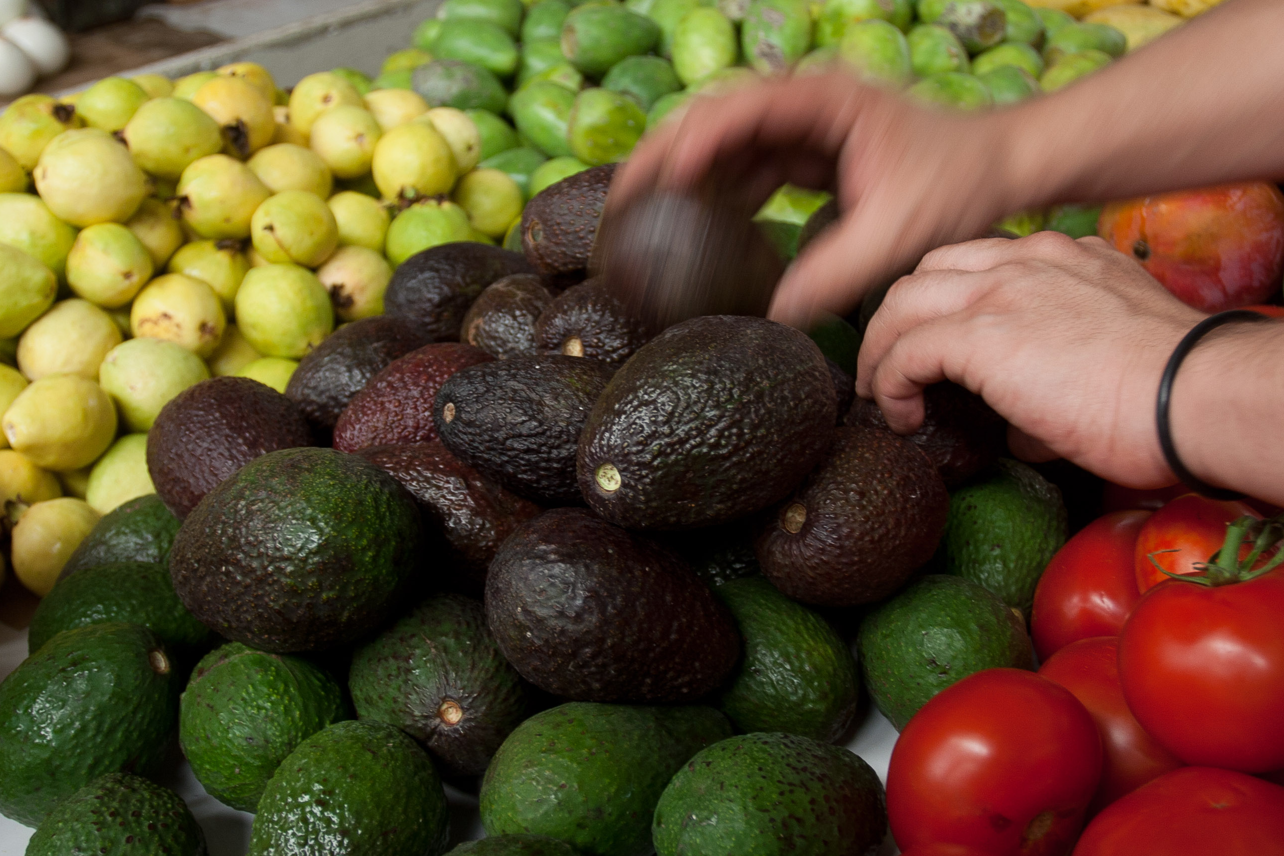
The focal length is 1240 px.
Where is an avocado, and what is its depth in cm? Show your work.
Position in the image: (595, 775)
Edges: (482, 811), (728, 731)
Apparent size = √((728 - 482)² + (811 - 731)²) = 259 px
Actual size ≈ 9.2 cm
Distance from the camera = focal length × actual size / apparent size = 1240 × 9.2 / 259 = 44.0 cm
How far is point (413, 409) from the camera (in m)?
0.561
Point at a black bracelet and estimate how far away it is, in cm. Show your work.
Position in the image: (1169, 394)
Edges: (1182, 483), (1206, 319)
Apparent size = √((1206 - 1182)² + (483 - 319)²) = 166 px
Actual size ≈ 5.4 cm
Distance from the camera = focal length × actual size / apparent size = 1240 × 5.4 / 166 = 40.3 cm
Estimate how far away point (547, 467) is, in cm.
49.8
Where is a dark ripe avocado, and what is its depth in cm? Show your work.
Position in the image: (708, 425)
Edges: (583, 491), (826, 363)
Apparent size = √((826 - 583)² + (491 - 363)²) = 275 px
Actual size ≈ 10.0 cm
Distance from the camera = focal length × actual size / apparent size = 1240 × 10.0 / 275 = 45.1 cm
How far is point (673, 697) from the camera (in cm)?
47.4
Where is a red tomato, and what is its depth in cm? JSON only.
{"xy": [1244, 668], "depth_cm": 38.6}
